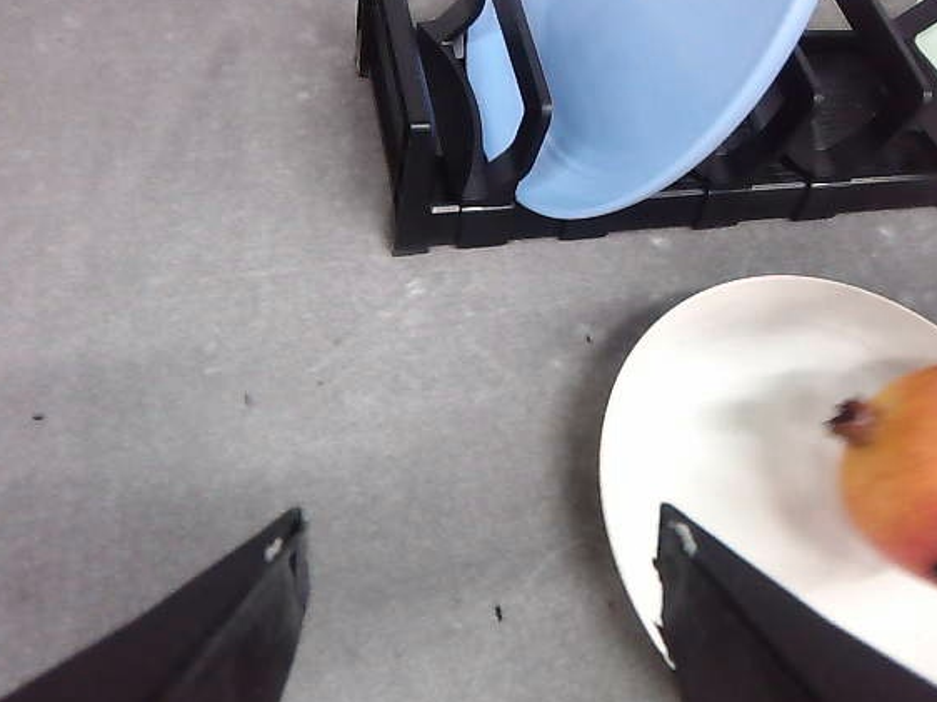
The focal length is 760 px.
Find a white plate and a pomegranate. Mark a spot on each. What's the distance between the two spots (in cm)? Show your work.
White plate: at (726, 391), depth ≈ 33.3 cm
Pomegranate: at (919, 457), depth ≈ 24.9 cm
Offset across the image ≈ 4.0 cm
Depth offset = 33.3 − 24.9 = 8.4 cm
Distance = √(offset across the image² + depth offset²) = √(4.0² + 8.4²) = 9.3 cm
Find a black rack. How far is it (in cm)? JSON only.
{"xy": [859, 129], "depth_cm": 36.6}
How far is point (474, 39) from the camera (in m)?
0.37
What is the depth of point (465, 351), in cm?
32.3
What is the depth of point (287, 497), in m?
0.28
